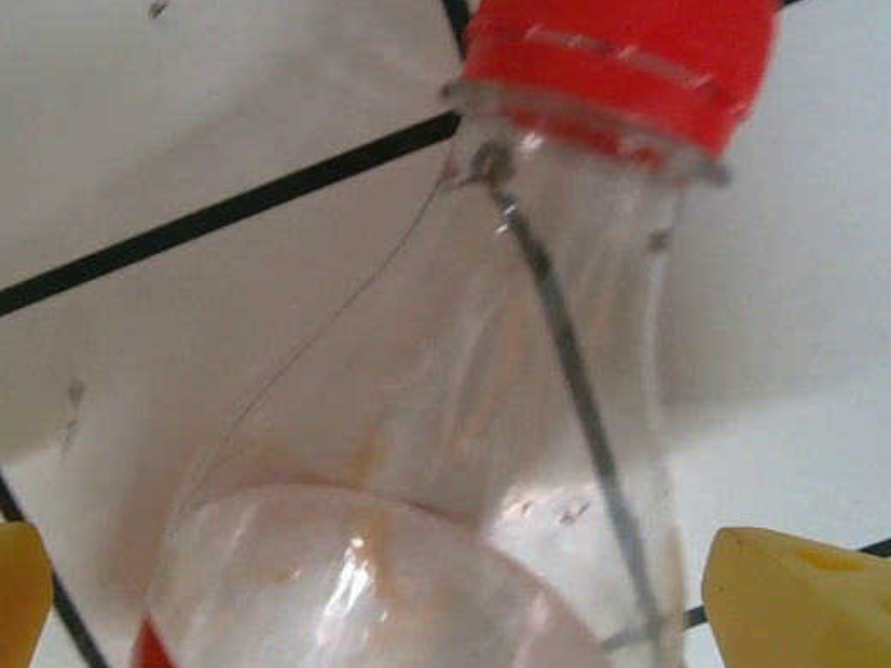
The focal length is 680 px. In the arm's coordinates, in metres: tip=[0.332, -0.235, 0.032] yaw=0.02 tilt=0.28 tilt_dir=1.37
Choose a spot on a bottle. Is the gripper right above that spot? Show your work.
Bottle: at (425, 530)
Spot straight below the gripper: (369, 503)
Error right in the image ≈ 0.009 m
Error up in the image ≈ -0.002 m
Image right, in the arm's axes = (cos(yaw), sin(yaw)) = (cos(0.02), sin(0.02)) = (1.000, 0.020)
Image up, in the arm's axes = (-sin(yaw), cos(yaw)) = (-0.020, 1.000)
Move = error right × image right + error up × image up = 0.009 × (1.000, 0.020) + (-0.002) × (-0.020, 1.000) = (0.009, -0.002) m
New position = tip + move = (0.332, -0.235) + (0.009, -0.002) = (0.341, -0.237) m
Length of the move = √(0.009² + (-0.002)²) = 0.009 m
Lined up (within 0.02 m)? 0.009 < 0.02, so yes
